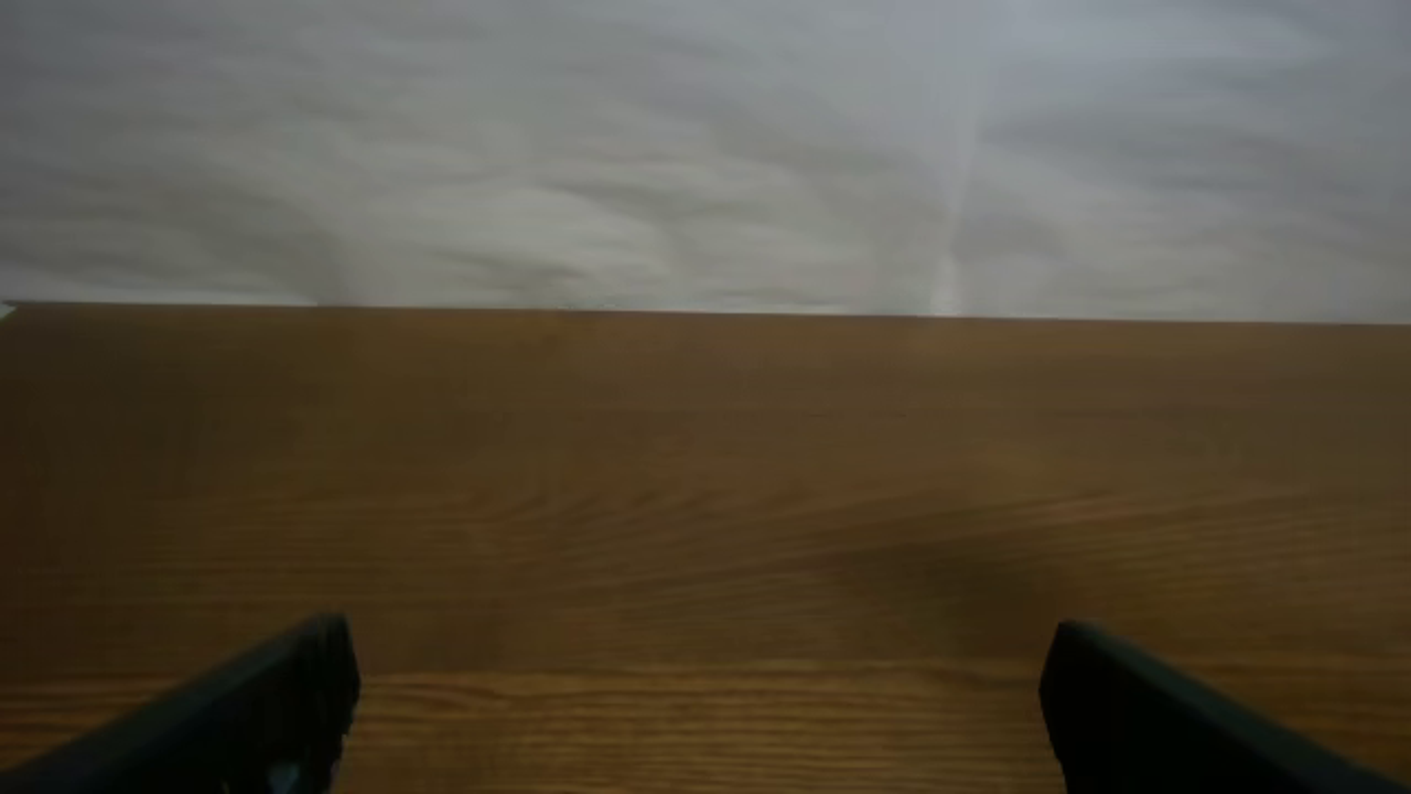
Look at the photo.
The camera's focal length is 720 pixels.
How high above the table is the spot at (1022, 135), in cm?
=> Its height is 16.1 centimeters.
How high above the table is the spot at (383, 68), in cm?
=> It's 19.7 centimeters up.
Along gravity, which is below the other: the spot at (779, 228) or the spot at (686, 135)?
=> The spot at (779, 228) is lower.
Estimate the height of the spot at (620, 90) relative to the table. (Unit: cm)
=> It's 18.5 centimeters up.
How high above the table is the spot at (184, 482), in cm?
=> It's 0.0 centimeters up.
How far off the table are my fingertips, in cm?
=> The tips are 17.4 centimeters up.
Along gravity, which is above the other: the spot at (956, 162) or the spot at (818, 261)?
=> It's the spot at (956, 162).
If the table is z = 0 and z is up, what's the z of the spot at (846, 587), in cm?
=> It's 0.0 centimeters up.
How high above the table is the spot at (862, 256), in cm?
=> Its height is 5.5 centimeters.
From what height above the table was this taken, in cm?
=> The camera is at 25.3 centimeters.
